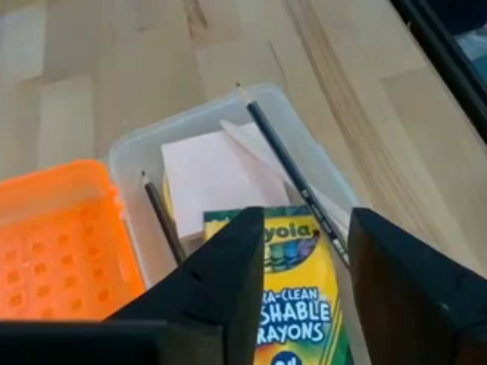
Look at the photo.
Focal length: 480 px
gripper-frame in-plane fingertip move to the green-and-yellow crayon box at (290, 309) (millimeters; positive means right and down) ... [3, 110]
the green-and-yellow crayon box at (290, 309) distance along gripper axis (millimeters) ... 112
